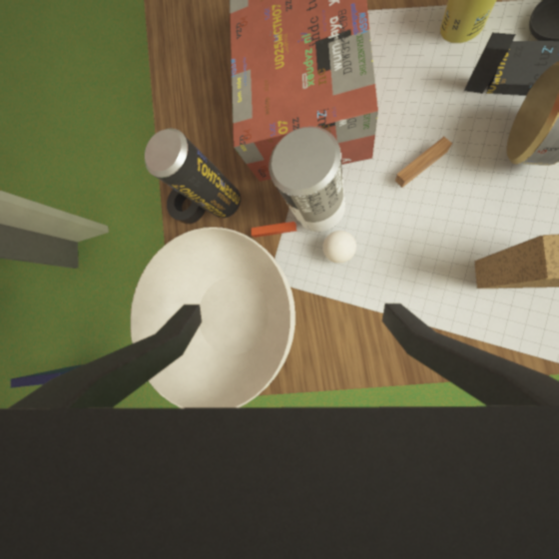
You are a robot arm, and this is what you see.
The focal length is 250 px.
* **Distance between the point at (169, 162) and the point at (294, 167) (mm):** 129 millimetres
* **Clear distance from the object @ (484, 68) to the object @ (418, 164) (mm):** 70 millimetres
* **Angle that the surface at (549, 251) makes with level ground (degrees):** 2°
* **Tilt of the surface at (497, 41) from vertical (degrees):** 90°
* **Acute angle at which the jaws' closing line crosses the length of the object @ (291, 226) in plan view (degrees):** 3°
